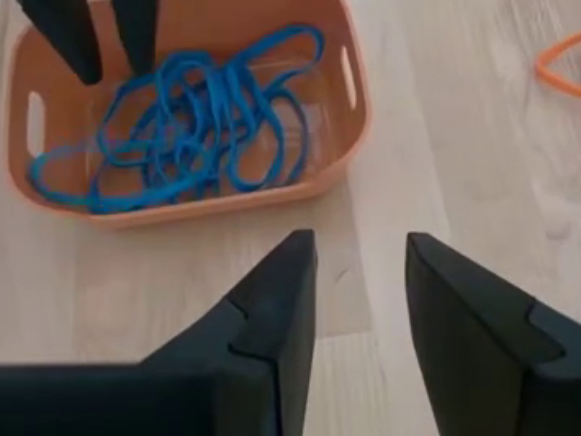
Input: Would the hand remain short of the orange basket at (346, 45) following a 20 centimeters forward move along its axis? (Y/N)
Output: N.
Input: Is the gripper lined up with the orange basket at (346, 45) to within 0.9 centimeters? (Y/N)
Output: N.
